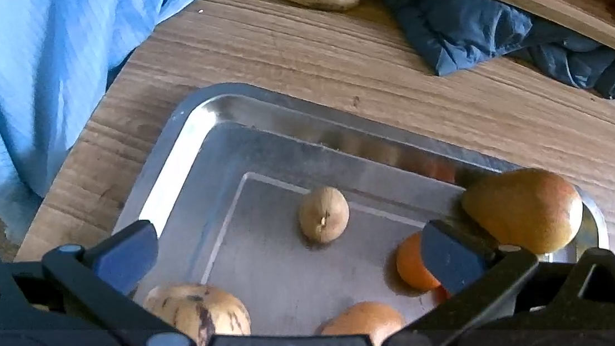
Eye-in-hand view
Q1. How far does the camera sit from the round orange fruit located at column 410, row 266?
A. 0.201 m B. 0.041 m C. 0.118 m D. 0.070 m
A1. A

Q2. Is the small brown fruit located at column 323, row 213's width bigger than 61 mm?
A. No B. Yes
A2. A

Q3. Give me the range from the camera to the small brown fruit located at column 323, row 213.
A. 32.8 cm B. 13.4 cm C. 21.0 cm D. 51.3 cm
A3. C

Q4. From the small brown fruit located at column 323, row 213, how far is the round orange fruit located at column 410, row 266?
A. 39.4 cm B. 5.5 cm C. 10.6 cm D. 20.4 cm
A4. B

